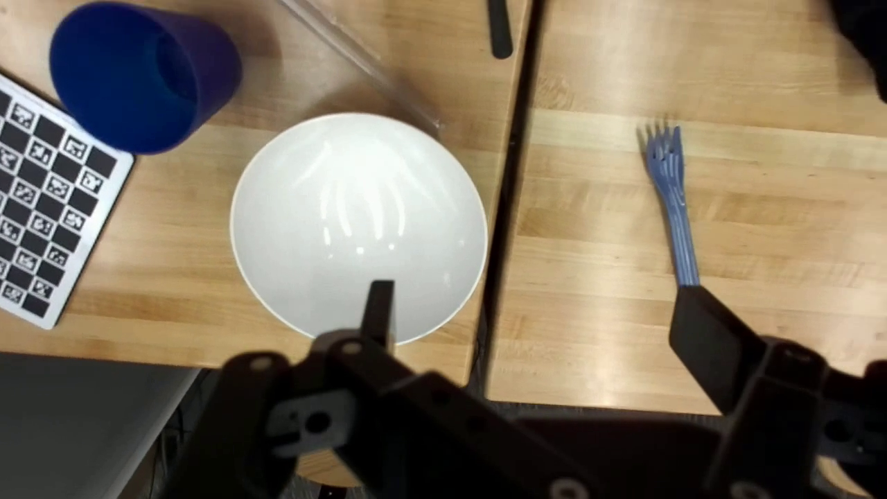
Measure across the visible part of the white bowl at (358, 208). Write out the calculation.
Physical size: about 17.2 cm
Opposite edges: (231, 217), (487, 236)
Apparent size = sqrt((487 - 231)^2 + (236 - 217)^2) = 257 px
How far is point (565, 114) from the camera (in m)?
0.385
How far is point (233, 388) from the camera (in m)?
0.099
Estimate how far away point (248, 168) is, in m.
0.323
